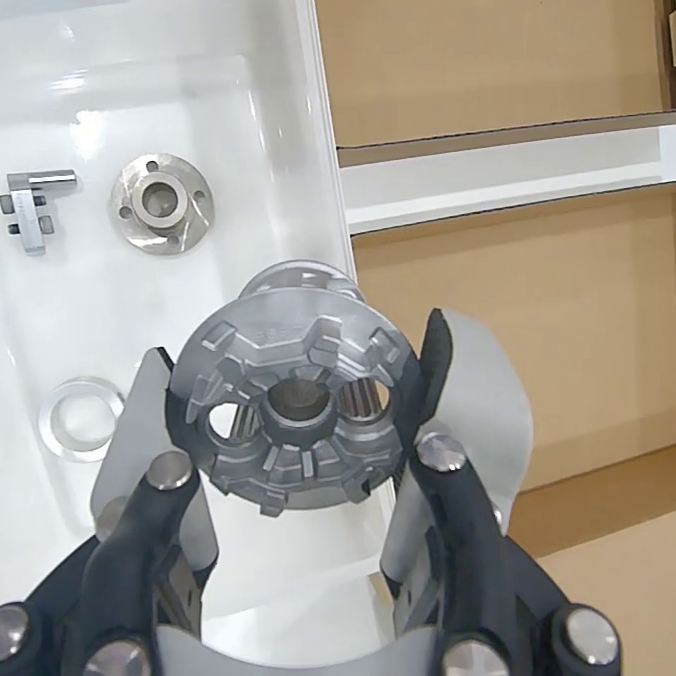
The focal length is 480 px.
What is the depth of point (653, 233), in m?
0.353
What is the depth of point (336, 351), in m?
0.109
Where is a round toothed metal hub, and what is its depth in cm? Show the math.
Pixel: (278, 409)
Endpoints: (217, 312), (378, 483)
Size in pixels = sqrt((378 - 217)^2 + (483 - 312)^2) = 235 px
Actual size: about 5.7 cm
Distance = focal length * actual size / size in pixels = 480 * 5.7 / 235 = 11.6 cm
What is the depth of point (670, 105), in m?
0.336
